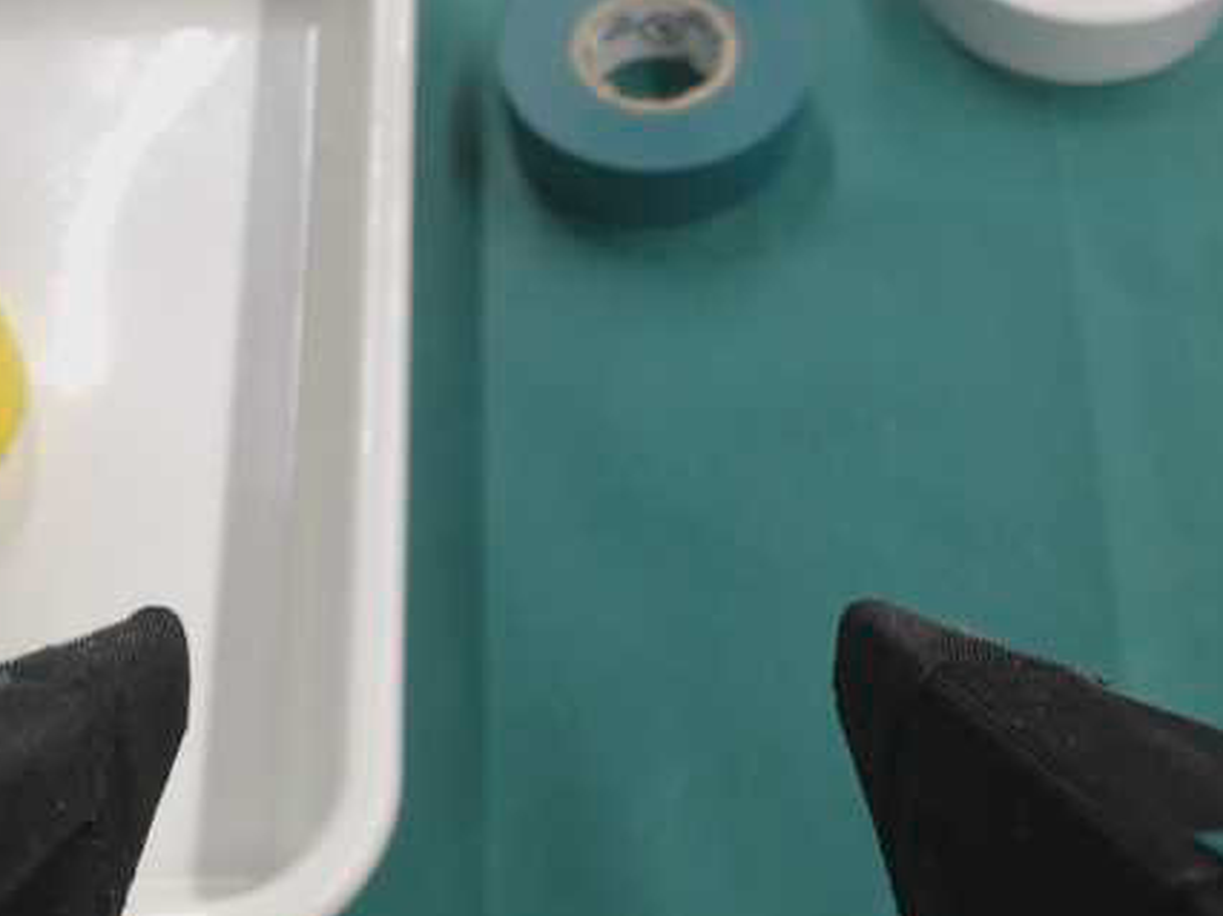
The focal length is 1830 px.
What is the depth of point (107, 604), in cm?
36.7
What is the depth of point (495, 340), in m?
0.397
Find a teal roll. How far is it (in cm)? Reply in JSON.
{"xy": [655, 76], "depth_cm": 42.4}
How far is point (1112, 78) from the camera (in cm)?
42.3
